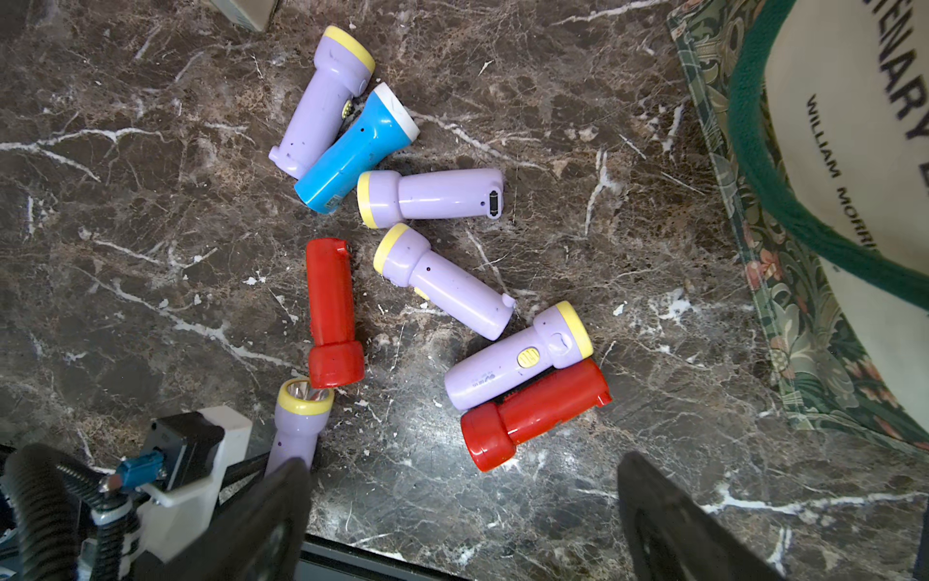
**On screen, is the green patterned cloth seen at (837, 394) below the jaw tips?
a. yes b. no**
b

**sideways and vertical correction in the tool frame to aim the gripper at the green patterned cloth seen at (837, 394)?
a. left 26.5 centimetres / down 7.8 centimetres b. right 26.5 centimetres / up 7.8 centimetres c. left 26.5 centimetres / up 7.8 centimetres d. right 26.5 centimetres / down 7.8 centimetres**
d

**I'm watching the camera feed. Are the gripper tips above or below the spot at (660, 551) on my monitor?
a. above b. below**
a

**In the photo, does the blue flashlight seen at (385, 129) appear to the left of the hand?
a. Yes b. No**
a

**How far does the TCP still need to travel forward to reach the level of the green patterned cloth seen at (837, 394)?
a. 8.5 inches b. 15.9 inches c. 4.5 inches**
c

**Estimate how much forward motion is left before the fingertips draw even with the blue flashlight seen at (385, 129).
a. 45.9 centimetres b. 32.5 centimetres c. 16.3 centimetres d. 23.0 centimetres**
d

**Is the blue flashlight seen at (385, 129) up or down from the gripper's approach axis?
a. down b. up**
b

